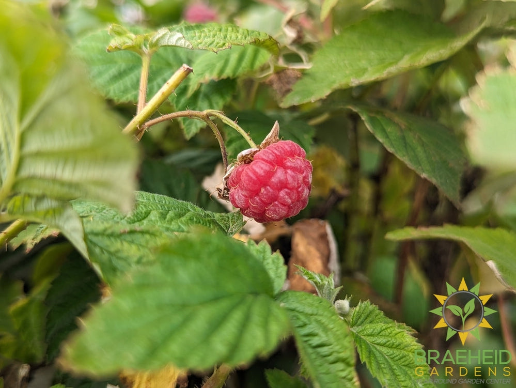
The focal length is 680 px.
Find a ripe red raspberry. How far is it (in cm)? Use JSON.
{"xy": [271, 182], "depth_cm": 16.6}
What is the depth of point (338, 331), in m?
0.14
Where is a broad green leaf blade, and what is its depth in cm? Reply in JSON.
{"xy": [183, 311], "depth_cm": 13.0}
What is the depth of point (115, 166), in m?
0.12
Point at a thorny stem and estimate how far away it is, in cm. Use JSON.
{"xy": [199, 117], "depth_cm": 17.1}
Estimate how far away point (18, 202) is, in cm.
13.9
